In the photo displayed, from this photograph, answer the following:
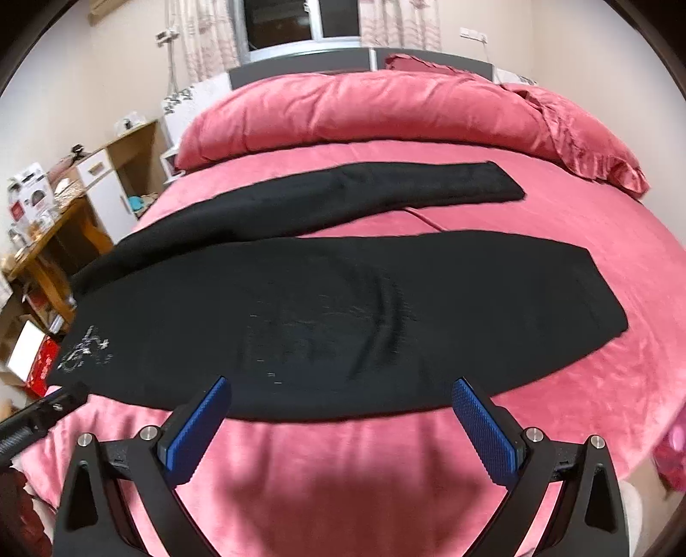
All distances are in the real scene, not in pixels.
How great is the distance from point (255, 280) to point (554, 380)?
295 mm

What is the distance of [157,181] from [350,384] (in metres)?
2.319

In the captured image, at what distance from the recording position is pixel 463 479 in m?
0.130

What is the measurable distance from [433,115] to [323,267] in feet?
1.758

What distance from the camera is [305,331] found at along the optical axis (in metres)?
0.212

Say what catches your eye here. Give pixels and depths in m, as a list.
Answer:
- black pants [326, 309]: 0.225 m
- pink bed [343, 463]: 0.151 m

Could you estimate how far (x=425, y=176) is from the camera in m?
0.360

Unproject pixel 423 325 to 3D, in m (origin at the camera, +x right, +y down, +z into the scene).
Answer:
(0.066, 0.022, 0.205)

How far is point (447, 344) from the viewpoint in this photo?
19.2 cm

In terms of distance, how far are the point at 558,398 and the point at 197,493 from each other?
29.3 centimetres

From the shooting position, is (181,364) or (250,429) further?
(181,364)

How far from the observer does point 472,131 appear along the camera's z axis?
20.31 inches

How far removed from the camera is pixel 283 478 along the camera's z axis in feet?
0.476

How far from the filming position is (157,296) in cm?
25.8

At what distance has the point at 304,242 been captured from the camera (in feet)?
0.911

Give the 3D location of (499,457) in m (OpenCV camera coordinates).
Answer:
(0.052, 0.053, 0.063)

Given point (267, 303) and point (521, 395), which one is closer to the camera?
point (521, 395)

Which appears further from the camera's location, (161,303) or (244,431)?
(161,303)
